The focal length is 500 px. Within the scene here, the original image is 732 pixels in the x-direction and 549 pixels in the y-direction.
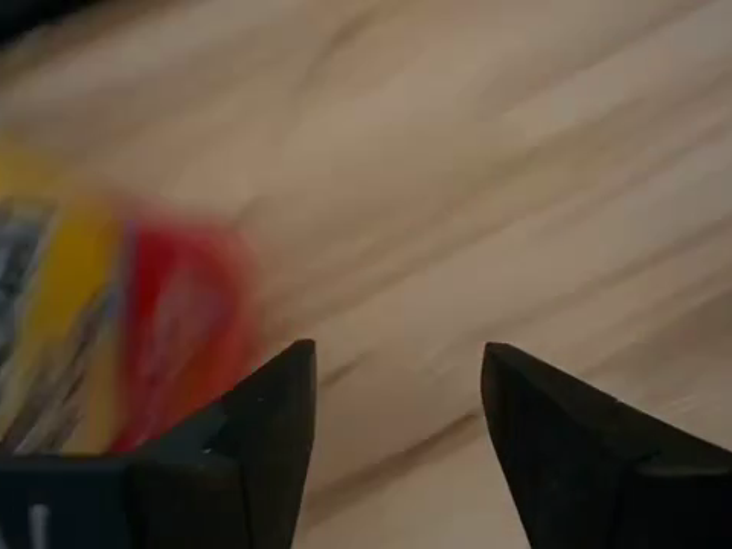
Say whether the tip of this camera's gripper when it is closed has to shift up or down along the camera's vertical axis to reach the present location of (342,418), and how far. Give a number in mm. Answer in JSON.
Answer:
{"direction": "down", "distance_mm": 39}

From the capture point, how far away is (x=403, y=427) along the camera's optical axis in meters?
0.203

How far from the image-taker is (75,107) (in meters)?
0.223

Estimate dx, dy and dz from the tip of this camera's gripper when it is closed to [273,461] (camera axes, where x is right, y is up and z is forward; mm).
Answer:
(-22, -6, -40)

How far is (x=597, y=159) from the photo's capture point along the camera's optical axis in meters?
0.233

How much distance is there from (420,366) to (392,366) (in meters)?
0.012

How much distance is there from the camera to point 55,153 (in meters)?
0.218

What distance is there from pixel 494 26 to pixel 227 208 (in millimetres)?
158

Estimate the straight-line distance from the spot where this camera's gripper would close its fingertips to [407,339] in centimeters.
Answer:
10.2

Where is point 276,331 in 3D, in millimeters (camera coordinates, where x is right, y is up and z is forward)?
(-38, -24, 208)

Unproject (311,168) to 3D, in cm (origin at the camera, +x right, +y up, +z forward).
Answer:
(-2.5, 4.8, 22.4)

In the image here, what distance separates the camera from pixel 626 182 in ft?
0.760

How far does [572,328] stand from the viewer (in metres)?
0.216

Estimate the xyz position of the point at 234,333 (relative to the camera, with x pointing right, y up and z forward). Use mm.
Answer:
(-54, -24, 202)

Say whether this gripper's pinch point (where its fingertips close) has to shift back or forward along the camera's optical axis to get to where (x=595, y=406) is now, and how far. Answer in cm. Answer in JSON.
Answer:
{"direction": "back", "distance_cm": 3.6}

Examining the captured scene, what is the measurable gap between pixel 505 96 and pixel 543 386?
19.1cm

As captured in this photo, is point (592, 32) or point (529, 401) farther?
point (592, 32)

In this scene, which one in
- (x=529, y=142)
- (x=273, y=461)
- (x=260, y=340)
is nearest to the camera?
(x=273, y=461)

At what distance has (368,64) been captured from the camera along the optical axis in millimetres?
236

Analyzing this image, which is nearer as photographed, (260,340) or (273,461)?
(273,461)

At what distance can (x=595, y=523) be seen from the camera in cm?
6.5

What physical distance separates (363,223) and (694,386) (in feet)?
0.526

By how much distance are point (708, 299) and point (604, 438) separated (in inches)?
7.91

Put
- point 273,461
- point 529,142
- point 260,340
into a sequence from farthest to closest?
point 529,142
point 260,340
point 273,461

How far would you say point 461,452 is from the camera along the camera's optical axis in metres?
0.203

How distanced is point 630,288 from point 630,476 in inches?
7.33
